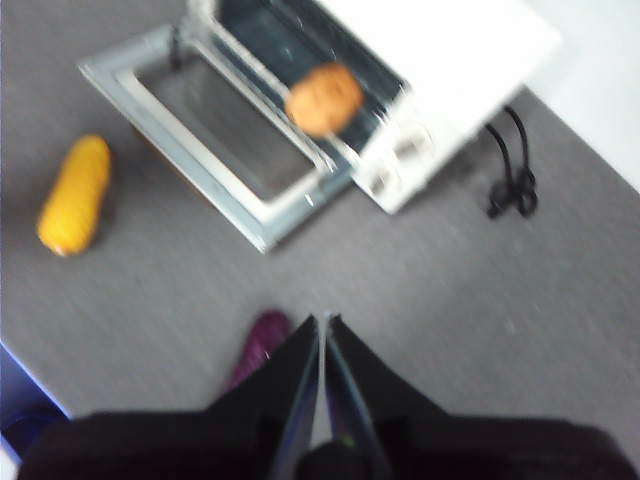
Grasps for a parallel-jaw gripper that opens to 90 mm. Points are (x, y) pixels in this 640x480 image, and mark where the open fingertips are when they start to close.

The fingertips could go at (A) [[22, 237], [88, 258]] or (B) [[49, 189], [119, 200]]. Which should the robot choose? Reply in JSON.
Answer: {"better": "B", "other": "off_balance"}

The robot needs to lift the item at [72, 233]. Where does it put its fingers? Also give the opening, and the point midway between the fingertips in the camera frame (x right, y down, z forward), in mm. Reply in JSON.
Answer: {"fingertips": [[50, 196], [114, 210]], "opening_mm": 62, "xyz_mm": [-254, -37, 468]}

